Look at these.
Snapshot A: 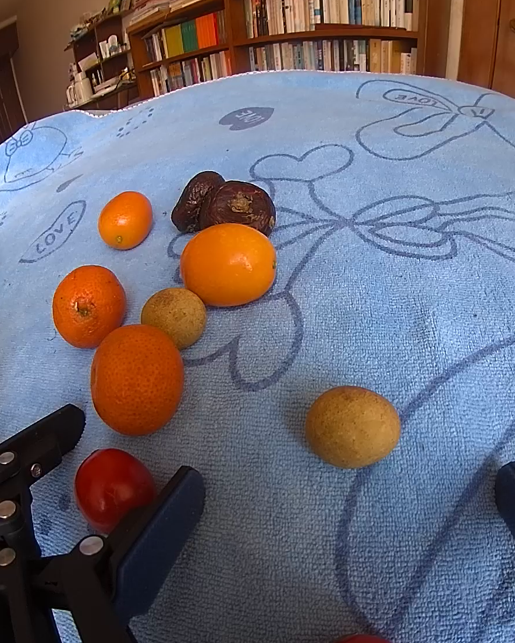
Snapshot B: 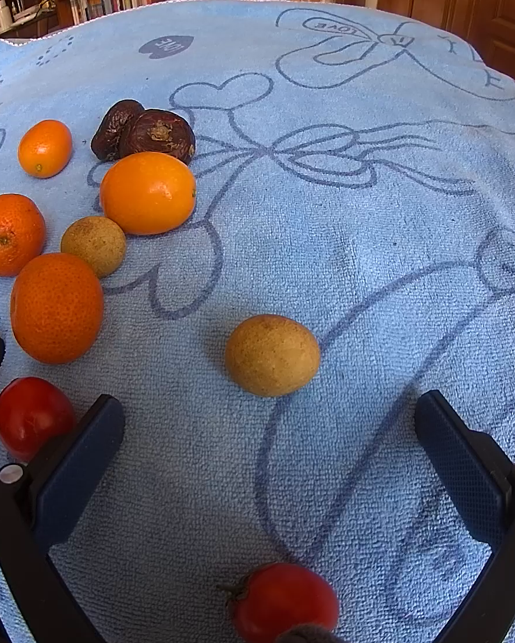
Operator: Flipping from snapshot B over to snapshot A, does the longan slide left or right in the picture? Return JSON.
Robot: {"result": "right"}
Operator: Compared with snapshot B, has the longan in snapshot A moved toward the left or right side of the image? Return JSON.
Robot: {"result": "right"}
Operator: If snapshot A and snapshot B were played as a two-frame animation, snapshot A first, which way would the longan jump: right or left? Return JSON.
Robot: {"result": "left"}
